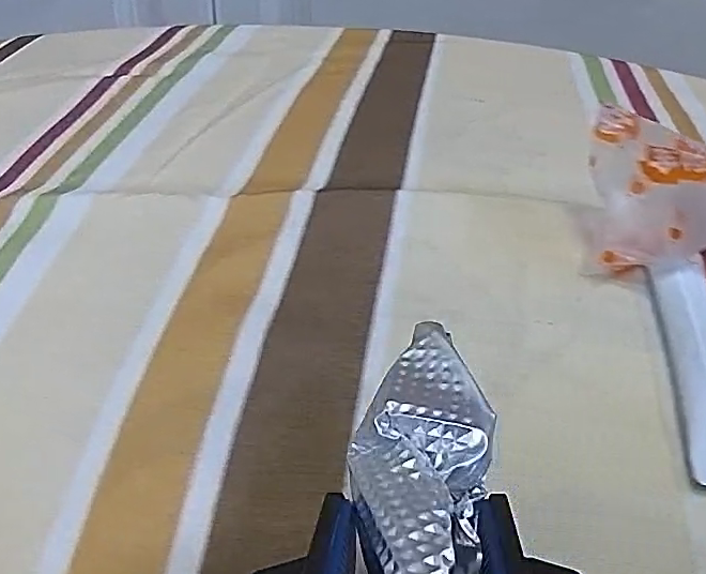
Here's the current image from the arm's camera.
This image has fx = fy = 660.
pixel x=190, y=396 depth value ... 17.7 cm
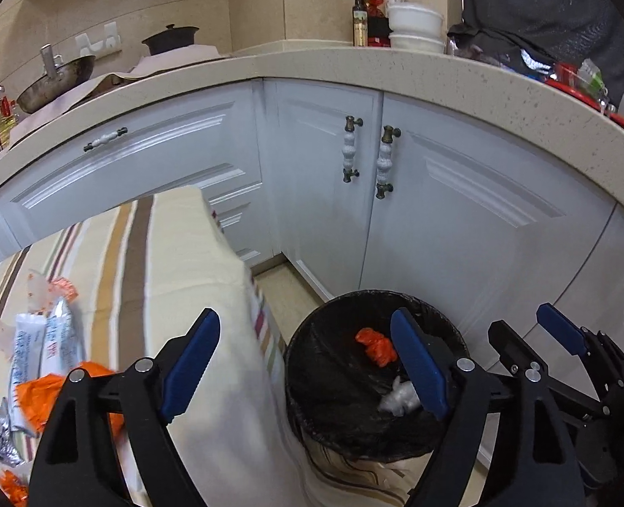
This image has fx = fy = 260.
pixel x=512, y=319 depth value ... 27.7 cm
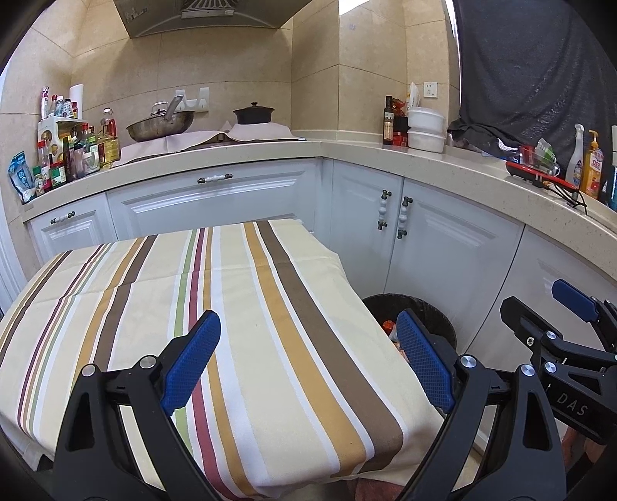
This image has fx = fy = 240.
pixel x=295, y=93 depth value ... 116.8 cm
